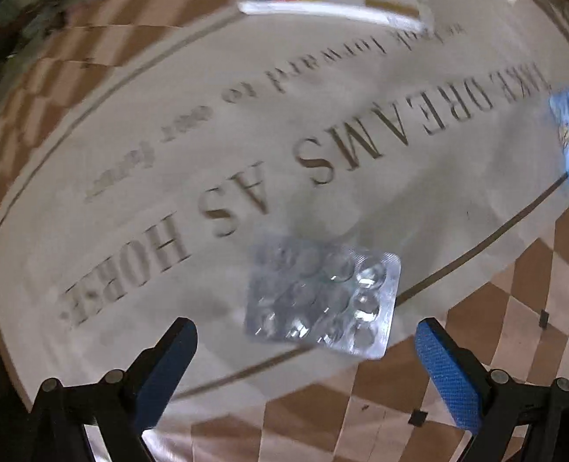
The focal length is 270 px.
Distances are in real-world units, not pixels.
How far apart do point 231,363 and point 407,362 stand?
3.66 inches

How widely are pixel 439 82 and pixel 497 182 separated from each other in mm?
71

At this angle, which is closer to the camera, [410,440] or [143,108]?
[410,440]

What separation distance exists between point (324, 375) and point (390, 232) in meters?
0.079

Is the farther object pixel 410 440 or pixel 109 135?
pixel 109 135

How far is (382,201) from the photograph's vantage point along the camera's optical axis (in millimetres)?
123

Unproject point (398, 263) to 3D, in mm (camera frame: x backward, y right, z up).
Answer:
(-118, 54, -16)

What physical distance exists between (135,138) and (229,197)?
3.36 inches

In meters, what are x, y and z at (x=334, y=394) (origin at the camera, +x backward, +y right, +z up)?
(-0.120, 0.025, -0.087)

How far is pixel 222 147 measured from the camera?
14.0 cm

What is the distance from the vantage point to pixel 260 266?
0.130 meters

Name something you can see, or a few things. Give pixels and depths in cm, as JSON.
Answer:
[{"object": "empty silver blister pack", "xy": [325, 299], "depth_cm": 12.4}, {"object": "tablecloth", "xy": [390, 164], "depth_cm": 12.7}]

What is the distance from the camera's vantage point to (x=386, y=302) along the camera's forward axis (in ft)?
0.389

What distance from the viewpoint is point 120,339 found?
132mm

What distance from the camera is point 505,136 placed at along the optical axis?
116 millimetres

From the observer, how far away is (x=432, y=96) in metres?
0.127

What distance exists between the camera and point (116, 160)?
150mm
